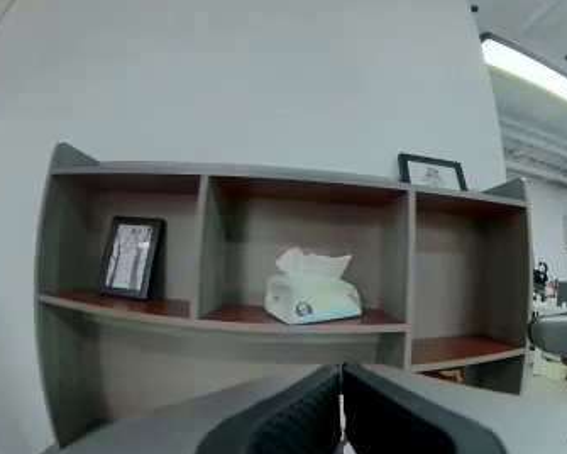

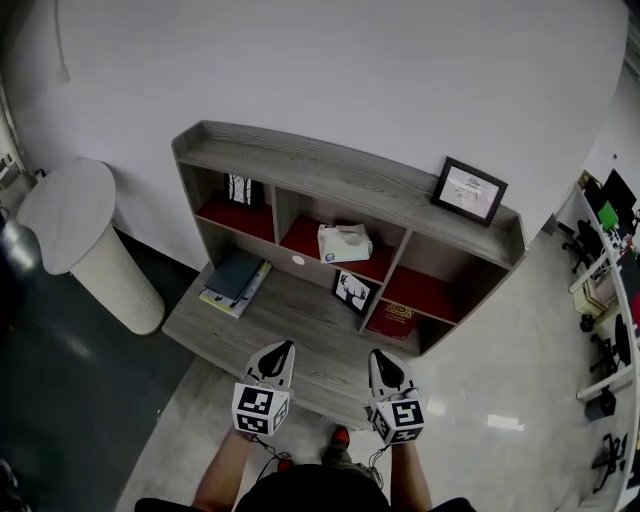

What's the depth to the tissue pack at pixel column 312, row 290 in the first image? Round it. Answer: It's roughly 35 centimetres from the lens.
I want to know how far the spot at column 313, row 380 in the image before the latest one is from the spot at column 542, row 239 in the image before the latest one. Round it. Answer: About 452 centimetres.
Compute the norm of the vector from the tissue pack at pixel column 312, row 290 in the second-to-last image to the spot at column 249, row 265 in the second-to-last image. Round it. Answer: They're about 16 centimetres apart.
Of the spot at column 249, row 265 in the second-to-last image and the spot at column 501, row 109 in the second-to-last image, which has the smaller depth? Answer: The spot at column 249, row 265 in the second-to-last image is the nearer one.
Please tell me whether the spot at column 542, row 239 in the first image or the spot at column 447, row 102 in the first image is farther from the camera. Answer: Probably the spot at column 542, row 239 in the first image.
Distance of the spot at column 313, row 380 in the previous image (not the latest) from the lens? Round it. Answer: I'd estimate 9 centimetres.
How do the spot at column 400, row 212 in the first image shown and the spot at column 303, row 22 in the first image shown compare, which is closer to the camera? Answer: The spot at column 400, row 212 in the first image shown, it seems.
